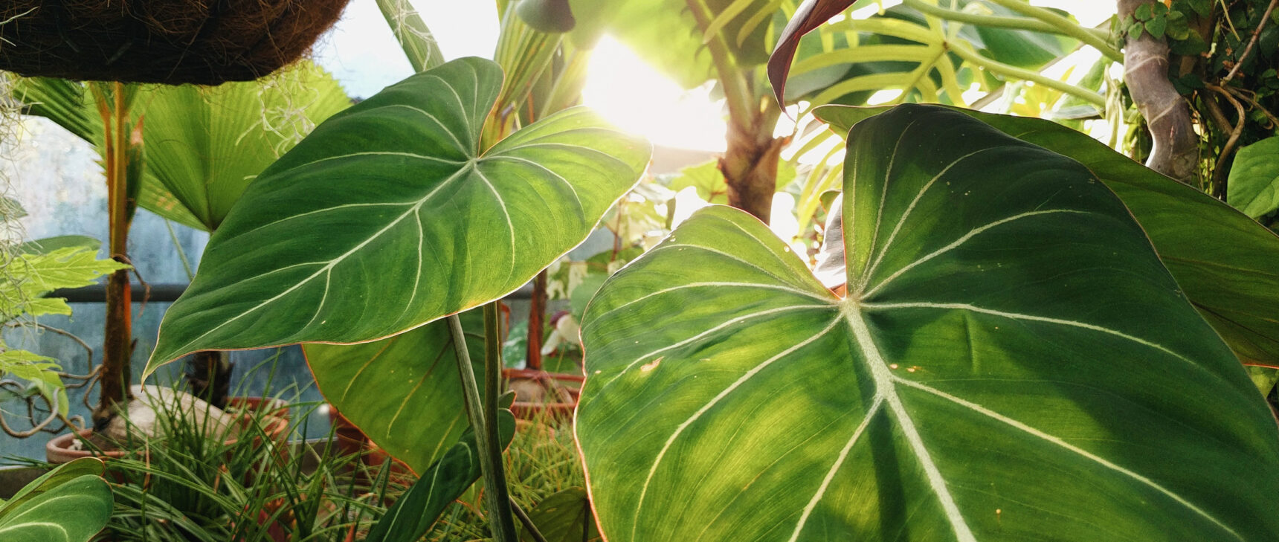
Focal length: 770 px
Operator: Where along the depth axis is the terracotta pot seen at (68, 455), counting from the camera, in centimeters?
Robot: 221.0
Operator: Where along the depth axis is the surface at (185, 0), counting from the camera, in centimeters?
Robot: 150.8
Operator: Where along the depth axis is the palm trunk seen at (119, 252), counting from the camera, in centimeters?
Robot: 250.3
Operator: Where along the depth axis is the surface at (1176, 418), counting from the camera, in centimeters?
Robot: 81.7
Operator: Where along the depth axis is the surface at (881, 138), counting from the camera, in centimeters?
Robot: 110.8
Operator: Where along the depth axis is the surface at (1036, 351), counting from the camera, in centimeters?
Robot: 87.5
